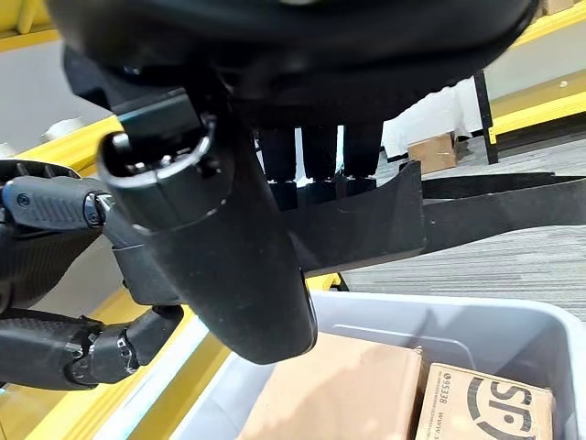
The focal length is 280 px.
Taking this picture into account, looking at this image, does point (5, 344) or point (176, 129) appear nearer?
point (176, 129)

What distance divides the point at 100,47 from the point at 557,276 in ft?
4.036

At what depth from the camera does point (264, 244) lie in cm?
6.6

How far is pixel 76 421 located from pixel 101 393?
0.167ft

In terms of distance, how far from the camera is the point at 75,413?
0.489 meters

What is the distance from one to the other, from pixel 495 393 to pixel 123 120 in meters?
0.518

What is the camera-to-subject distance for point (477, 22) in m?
0.042

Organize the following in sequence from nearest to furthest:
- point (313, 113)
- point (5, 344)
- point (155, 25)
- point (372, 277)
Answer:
1. point (155, 25)
2. point (313, 113)
3. point (5, 344)
4. point (372, 277)

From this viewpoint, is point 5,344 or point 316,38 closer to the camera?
point 316,38

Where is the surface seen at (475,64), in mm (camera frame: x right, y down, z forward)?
(32, -28, 48)

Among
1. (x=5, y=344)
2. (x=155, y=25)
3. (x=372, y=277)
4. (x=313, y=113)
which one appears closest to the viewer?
(x=155, y=25)

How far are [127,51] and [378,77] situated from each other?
0.141 feet

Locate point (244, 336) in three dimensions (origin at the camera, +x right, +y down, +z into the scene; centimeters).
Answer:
(-1.3, 2.9, 7.3)

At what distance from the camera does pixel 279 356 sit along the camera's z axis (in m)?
0.081

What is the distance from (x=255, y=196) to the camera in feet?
0.207

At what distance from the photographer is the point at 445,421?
381 millimetres

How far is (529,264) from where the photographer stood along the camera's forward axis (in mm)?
960

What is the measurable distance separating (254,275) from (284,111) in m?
0.038

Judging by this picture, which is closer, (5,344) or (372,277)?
(5,344)

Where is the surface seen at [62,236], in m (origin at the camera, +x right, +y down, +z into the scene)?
(-0.118, 0.005, 0.140)

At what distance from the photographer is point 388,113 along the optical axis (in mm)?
63

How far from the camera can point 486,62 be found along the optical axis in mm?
48

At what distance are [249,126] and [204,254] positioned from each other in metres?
0.031
